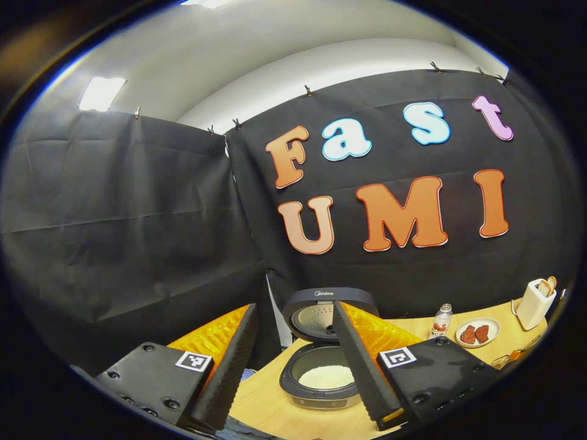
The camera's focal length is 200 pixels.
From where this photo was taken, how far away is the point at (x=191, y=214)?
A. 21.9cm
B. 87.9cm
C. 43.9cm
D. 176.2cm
B

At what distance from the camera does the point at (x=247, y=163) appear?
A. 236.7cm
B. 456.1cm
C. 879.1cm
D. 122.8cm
D

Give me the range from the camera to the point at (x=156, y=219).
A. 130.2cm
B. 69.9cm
B

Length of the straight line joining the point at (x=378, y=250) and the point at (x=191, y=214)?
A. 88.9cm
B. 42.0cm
A

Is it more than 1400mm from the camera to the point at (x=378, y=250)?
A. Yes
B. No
B

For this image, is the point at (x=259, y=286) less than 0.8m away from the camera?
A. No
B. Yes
A

